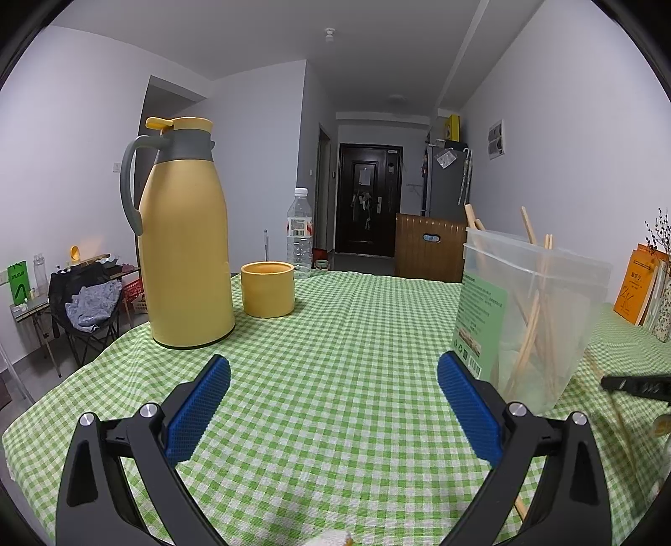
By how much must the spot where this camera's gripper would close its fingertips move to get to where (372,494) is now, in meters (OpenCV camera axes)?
(0.029, 0.118, 0.010)

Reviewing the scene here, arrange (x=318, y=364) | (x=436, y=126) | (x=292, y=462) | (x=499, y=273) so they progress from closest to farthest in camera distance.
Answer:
(x=292, y=462), (x=499, y=273), (x=318, y=364), (x=436, y=126)

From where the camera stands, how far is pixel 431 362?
316 mm

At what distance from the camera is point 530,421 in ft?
0.176

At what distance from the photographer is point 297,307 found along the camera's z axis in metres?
0.476

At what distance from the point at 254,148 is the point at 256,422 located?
9.753ft

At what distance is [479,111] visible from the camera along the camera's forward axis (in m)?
2.059

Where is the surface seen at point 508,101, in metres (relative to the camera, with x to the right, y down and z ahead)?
(1.496, -1.552, 1.379)

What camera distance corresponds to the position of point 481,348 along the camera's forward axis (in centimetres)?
22.0

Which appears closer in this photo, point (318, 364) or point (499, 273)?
point (499, 273)

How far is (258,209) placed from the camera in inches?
107.63

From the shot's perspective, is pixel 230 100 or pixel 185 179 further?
pixel 230 100

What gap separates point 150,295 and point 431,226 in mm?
1285

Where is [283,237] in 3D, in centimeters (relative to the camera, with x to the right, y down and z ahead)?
(-54.8, -50.7, 278.6)

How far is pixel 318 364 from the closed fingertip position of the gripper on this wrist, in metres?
0.190

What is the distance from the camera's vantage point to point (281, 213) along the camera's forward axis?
106.61 inches

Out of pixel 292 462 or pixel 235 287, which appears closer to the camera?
pixel 292 462

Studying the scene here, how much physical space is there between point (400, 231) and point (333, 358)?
3.607ft

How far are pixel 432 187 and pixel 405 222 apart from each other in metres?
1.889

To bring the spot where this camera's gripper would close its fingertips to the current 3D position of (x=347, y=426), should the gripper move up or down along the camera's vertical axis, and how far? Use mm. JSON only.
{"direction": "down", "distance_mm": 96}

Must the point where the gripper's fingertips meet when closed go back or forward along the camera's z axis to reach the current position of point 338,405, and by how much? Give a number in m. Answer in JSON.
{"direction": "forward", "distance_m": 0.108}

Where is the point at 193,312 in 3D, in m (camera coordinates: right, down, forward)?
(-0.182, 0.037, 0.301)

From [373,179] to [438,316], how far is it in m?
4.527

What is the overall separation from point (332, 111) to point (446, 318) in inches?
170.69

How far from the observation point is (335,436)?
0.199m

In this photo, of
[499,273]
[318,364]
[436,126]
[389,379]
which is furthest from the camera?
[436,126]

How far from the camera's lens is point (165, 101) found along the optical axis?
2.461 m
